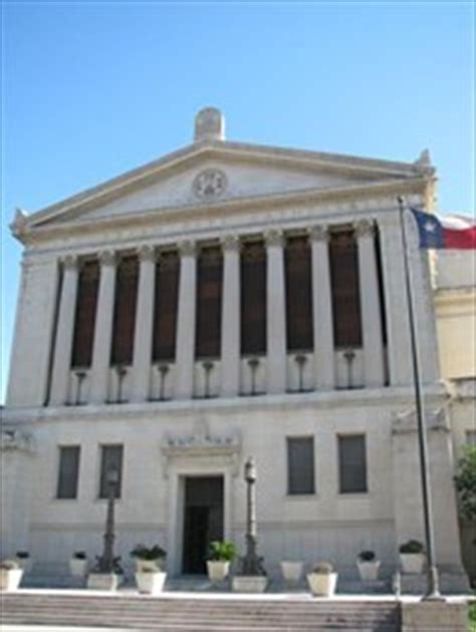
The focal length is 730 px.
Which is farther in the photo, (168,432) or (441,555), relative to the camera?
(168,432)

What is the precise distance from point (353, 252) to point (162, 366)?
9670 mm

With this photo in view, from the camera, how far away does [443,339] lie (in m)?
32.6

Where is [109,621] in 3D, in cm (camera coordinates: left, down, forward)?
(346, 826, 1977)

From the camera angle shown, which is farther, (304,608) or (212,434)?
(212,434)

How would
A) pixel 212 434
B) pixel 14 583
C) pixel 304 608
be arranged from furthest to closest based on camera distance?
1. pixel 212 434
2. pixel 14 583
3. pixel 304 608

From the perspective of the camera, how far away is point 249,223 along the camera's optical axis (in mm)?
32844

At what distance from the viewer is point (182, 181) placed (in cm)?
3488

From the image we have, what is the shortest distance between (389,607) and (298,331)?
45.6 feet

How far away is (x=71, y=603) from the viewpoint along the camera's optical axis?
68.9ft

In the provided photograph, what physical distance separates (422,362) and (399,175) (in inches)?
330

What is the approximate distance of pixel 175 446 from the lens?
29734mm

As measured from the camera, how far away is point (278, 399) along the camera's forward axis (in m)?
29.4

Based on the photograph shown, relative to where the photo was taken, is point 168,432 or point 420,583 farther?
point 168,432

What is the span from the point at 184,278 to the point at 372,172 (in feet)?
31.1

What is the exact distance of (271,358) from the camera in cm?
3022

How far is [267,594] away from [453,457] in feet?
29.8

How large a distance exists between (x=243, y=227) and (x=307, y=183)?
3.52m

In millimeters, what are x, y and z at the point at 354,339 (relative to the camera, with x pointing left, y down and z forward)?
(-4793, 967, 29984)

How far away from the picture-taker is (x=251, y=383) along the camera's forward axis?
99.9 feet

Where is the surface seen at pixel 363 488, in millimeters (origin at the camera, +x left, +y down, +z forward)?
(-4714, 6493, 27594)

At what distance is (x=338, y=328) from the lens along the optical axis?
99.6ft

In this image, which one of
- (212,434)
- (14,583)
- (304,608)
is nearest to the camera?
(304,608)
